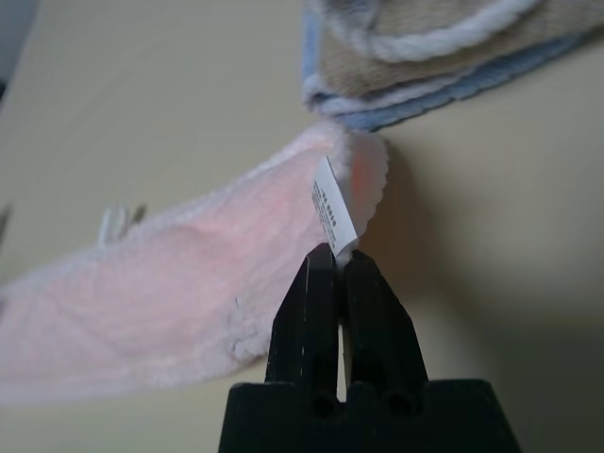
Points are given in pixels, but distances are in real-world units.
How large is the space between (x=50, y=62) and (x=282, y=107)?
745mm

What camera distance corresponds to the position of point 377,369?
78 mm

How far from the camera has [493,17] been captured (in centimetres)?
12.7

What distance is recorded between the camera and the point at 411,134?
185mm

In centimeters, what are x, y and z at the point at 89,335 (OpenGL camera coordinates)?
(-15.3, -8.0, -27.2)

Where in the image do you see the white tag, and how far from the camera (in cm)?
(332,209), 12.0 cm

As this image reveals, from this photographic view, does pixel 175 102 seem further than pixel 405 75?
Yes

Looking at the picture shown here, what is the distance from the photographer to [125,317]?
25.5cm

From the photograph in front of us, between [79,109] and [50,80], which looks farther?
[50,80]

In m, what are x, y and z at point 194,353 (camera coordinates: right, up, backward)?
(-0.057, -0.071, -0.208)

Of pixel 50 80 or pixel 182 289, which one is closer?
pixel 182 289

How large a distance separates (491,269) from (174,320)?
0.585 ft

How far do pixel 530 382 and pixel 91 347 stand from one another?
27.2 cm

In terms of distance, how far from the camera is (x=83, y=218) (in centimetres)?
37.0

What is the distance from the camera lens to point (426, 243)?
16.1 centimetres

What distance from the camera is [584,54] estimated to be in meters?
0.151

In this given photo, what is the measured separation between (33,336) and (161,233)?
0.180 metres

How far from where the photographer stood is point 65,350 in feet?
0.931
